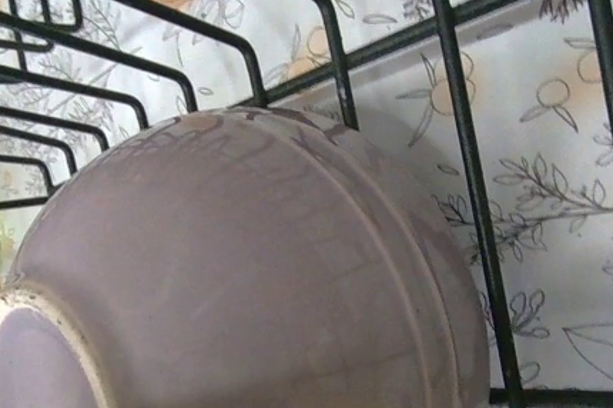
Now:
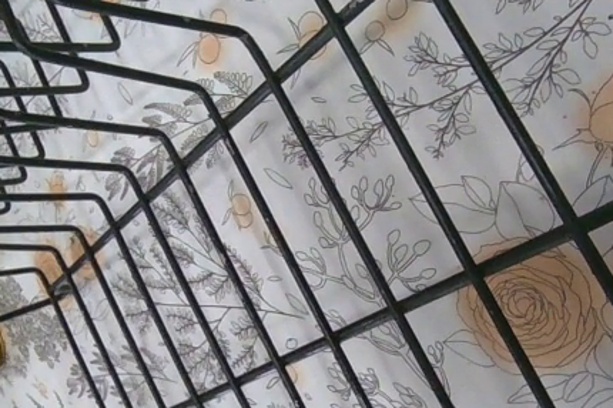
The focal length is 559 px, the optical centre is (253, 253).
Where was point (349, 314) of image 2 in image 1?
out of view
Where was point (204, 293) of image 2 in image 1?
hidden
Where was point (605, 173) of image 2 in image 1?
out of view
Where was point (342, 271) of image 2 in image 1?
hidden
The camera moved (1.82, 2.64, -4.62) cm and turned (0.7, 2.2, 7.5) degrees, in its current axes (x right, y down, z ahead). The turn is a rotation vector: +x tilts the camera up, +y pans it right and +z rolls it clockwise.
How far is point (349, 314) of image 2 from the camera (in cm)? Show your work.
Same point in image 1: out of view, so can't triangulate
Depth ≈ 19.7 cm
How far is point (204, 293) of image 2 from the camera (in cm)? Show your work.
Same point in image 1: hidden, so can't triangulate
Depth ≈ 24.4 cm
